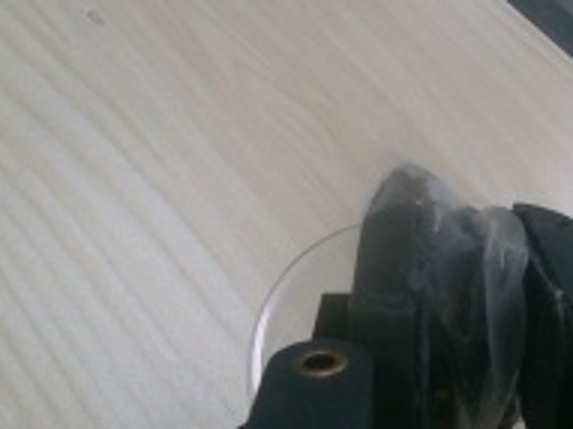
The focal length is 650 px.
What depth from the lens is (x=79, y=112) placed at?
268mm

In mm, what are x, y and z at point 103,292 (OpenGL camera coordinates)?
(-59, -26, -228)

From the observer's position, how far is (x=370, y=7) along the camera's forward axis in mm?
332

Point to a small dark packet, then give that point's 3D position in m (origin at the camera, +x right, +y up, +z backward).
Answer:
(448,304), at (0.023, -0.013, -0.089)

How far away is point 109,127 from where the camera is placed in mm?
265

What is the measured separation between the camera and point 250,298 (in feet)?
0.764

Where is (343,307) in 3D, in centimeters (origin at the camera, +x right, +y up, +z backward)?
(0.8, -1.3, -9.0)

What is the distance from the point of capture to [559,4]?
1.450 metres

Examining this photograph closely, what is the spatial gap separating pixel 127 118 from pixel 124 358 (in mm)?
99

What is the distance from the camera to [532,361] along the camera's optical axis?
8.4cm

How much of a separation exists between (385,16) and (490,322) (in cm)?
27.1

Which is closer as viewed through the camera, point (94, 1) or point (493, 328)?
point (493, 328)

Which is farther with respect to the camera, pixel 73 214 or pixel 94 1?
pixel 94 1

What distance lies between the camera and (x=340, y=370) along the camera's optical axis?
2.79 inches

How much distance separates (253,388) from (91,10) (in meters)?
0.182

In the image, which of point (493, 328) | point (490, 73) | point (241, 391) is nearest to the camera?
point (493, 328)

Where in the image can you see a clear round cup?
(295,304)

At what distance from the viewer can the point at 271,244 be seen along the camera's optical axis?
247mm

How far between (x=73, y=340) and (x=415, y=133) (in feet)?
0.530
